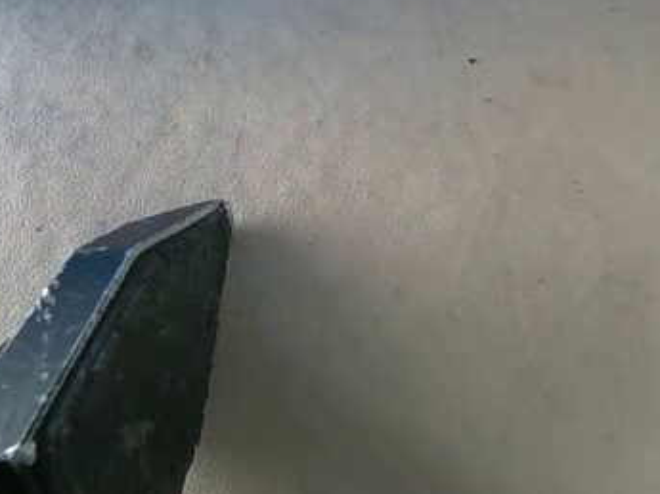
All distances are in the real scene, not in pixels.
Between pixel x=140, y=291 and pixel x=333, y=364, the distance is 32 mm.
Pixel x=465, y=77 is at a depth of 117 mm.
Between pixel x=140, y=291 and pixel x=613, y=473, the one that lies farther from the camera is pixel x=613, y=473.
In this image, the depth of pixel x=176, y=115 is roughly 106 mm.
